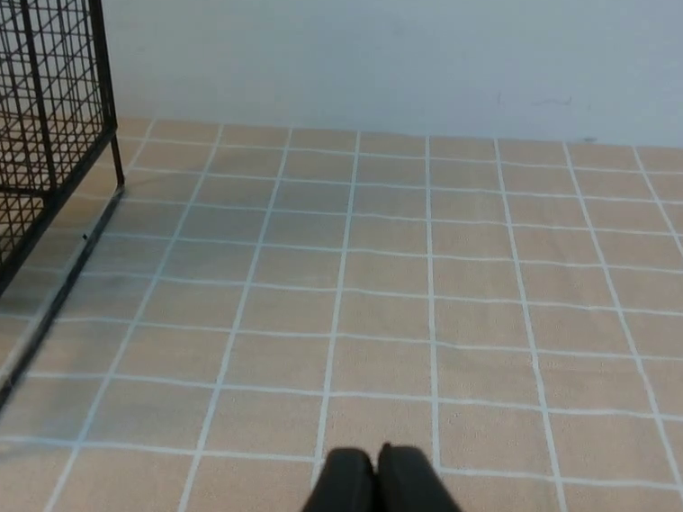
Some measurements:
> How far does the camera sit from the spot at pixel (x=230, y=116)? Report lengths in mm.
581 mm
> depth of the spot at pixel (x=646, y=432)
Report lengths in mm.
337 mm
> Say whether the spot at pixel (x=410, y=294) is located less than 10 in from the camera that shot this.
No
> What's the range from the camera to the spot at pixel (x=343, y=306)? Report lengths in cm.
40 cm
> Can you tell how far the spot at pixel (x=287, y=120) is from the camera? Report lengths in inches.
23 in
